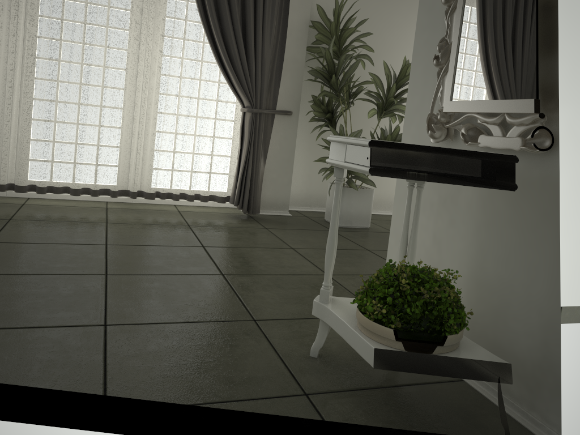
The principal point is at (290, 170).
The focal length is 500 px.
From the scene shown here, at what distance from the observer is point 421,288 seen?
1.47 metres

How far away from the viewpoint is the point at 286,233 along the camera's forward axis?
3.91 m

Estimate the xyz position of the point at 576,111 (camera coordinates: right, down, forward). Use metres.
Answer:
(1.51, -0.31, 2.64)

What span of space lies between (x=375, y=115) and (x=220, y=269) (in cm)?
304

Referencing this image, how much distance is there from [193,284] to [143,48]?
2381 mm

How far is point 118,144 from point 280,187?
1492 mm

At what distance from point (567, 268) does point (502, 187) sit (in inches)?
61.7

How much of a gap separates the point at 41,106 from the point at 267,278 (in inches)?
96.7

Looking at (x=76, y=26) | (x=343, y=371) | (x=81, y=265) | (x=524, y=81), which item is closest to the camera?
(x=524, y=81)

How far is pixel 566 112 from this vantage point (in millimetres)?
2611

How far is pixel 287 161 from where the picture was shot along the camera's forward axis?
4.68 m

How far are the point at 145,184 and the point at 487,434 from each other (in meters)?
3.36

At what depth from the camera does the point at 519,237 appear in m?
1.61

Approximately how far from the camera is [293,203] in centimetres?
507

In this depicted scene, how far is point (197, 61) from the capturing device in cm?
427

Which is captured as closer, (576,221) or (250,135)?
(576,221)

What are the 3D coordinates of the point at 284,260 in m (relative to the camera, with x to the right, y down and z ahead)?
(-0.03, 0.56, 3.08)

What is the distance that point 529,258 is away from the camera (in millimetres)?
1567

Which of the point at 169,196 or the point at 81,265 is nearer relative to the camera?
the point at 81,265

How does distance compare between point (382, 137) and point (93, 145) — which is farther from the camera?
point (382, 137)

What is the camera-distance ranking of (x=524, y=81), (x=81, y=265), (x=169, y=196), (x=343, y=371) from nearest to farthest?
(x=524, y=81)
(x=343, y=371)
(x=81, y=265)
(x=169, y=196)

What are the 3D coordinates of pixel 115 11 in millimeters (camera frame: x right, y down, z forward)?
(-1392, -1268, 3997)

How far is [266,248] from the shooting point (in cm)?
333
